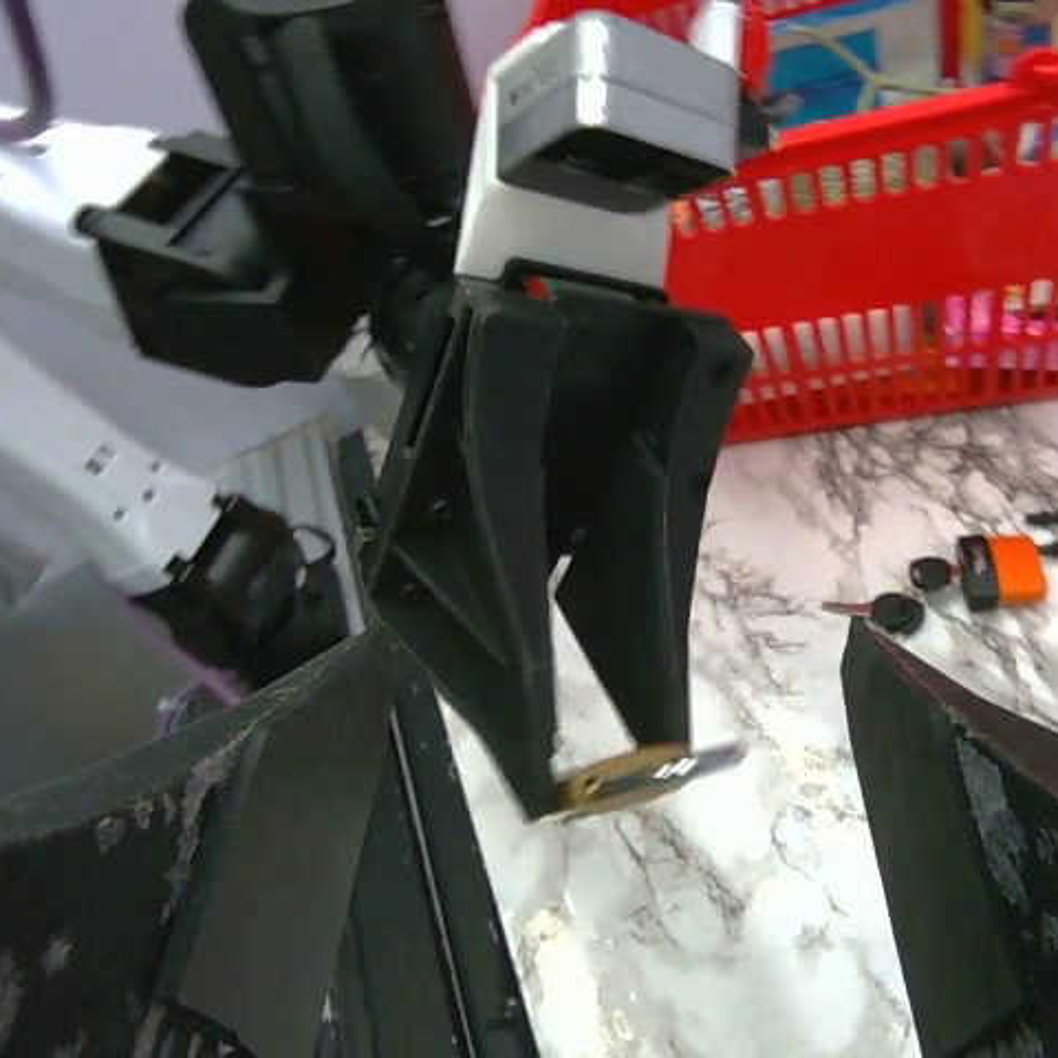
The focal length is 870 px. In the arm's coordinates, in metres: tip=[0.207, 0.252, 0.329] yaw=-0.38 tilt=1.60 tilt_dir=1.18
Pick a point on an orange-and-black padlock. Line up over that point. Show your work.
Orange-and-black padlock: pixel (1001, 571)
Going straight down, the gripper lands at: (818, 1046)
Gap right in the image ≈ 0.134 m
Gap up in the image ≈ 0.219 m
Image right, in the arm's axes = (cos(yaw), sin(yaw)) = (cos(-0.38), sin(-0.38)) = (0.929, -0.371)
Image up, in the arm's axes = (-sin(yaw), cos(yaw)) = (0.371, 0.929)
Move = gap right * image right + gap up * image up = 0.134 * (0.929, -0.371) + 0.219 * (0.371, 0.929) = (0.206, 0.154) m
Goal = tip + move = (0.207, 0.252) + (0.206, 0.154) = (0.413, 0.406) m
Length of the move = sqrt(0.206^2 + 0.154^2) = 0.257 m
Lined up before the move (within 0.02 m)? 0.257 >= 0.02, so no
